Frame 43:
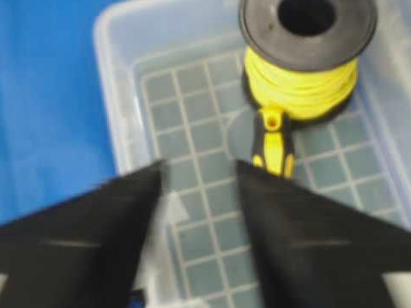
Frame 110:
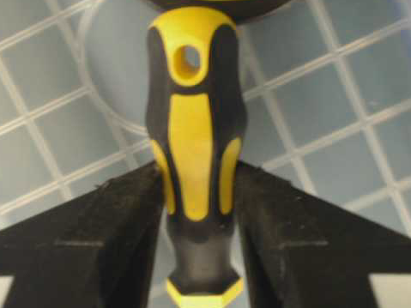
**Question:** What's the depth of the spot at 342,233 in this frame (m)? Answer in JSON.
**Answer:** {"result_m": 0.095}

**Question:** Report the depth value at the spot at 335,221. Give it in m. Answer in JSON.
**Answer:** {"result_m": 0.100}

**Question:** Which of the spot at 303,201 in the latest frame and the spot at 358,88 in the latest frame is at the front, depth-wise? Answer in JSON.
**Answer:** {"result": "spot at 303,201 in the latest frame"}

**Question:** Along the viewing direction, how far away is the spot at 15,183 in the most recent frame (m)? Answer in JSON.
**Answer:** {"result_m": 0.201}

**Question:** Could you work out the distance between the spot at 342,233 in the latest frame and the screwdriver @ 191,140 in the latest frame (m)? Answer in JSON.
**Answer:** {"result_m": 0.045}

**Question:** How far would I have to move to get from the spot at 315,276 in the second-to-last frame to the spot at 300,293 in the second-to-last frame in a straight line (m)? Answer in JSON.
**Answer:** {"result_m": 0.012}

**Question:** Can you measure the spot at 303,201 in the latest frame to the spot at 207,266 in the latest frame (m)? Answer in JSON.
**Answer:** {"result_m": 0.042}

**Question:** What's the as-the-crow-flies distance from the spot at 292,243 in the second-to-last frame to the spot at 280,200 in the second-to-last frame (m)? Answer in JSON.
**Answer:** {"result_m": 0.021}

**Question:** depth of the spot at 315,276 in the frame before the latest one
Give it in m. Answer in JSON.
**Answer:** {"result_m": 0.081}

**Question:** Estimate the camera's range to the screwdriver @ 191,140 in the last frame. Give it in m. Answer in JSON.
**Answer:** {"result_m": 0.128}

